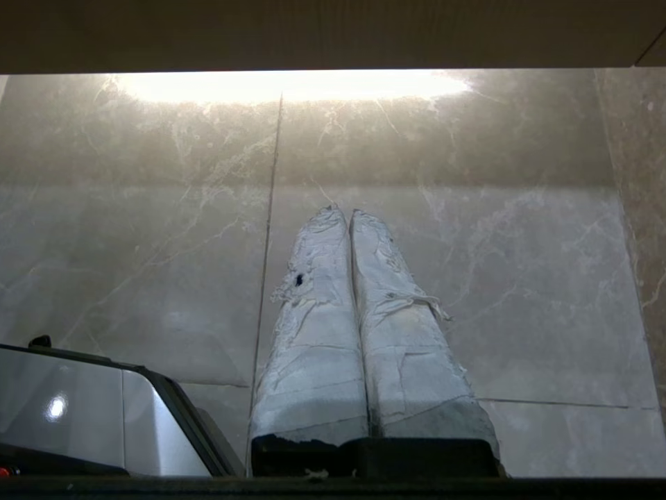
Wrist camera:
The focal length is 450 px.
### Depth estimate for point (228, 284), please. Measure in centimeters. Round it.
around 63 centimeters

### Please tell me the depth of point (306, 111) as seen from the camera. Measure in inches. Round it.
around 28 inches

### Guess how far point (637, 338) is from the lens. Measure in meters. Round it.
around 0.62 meters

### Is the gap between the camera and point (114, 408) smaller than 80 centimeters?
yes

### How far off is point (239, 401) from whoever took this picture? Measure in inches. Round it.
around 23 inches

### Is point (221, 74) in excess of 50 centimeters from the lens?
yes

